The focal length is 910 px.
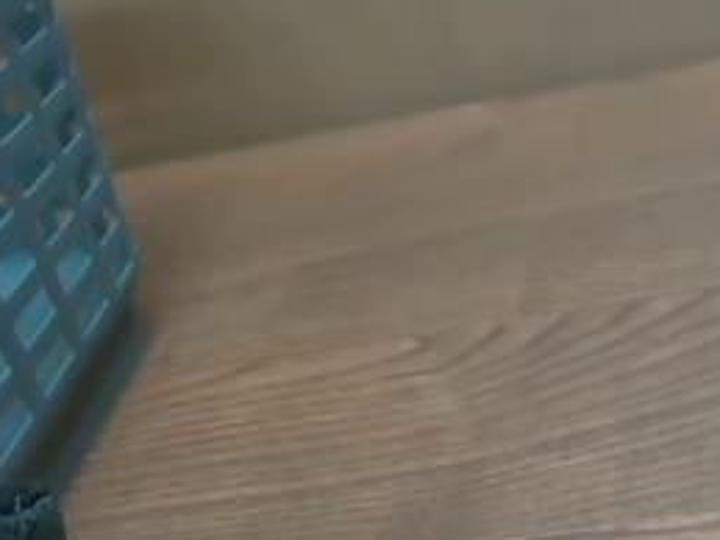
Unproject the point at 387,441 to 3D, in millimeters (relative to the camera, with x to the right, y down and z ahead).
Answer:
(13, 67, 365)

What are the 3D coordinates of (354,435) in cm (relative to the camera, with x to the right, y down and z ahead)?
(0.0, 6.6, 37.4)

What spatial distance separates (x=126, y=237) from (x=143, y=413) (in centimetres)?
8.7

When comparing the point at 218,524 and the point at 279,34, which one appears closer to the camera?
the point at 218,524

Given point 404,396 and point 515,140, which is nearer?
point 404,396

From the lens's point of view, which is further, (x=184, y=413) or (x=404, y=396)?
(x=184, y=413)

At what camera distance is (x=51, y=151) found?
402mm

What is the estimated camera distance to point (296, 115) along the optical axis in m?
0.664

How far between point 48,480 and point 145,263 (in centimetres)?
19.3

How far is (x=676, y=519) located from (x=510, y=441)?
7.4 centimetres

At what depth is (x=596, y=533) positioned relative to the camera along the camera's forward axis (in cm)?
29.4

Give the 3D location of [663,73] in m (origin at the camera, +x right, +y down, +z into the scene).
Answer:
(0.201, -0.130, 0.570)

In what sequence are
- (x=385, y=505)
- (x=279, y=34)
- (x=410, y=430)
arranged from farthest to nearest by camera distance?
1. (x=279, y=34)
2. (x=410, y=430)
3. (x=385, y=505)

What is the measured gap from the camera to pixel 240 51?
64.7 cm

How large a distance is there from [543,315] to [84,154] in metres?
0.217

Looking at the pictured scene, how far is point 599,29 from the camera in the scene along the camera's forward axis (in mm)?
581

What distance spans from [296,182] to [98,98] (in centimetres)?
18.8

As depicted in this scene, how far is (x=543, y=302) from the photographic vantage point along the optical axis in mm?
407

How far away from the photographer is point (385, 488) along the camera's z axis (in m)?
0.344

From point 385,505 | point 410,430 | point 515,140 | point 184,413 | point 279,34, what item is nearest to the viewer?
point 385,505

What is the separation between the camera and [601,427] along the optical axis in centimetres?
33.2

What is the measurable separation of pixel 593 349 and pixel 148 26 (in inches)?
16.64

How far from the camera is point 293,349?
438 millimetres
